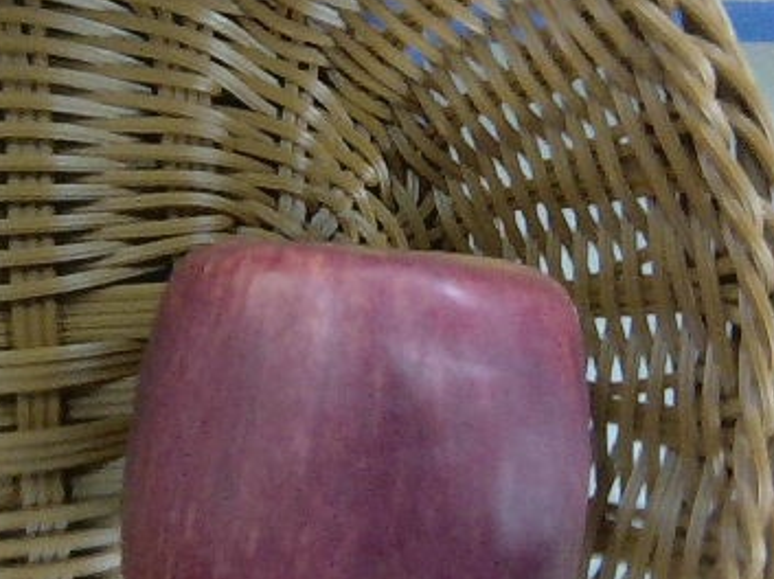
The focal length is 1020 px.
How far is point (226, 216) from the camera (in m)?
0.206
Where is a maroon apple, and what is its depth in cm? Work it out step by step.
Pixel: (360, 448)
Endpoints: (127, 454), (586, 490)
Size in the image = sqrt((586 - 127)^2 + (490 - 454)^2) = 460 px
Physical size ≈ 7.1 cm
Depth = focal length * physical size / size in the image = 1020 * 7.1 / 460 = 15.7 cm
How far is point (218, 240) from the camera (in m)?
0.205
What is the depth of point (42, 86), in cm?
19.3
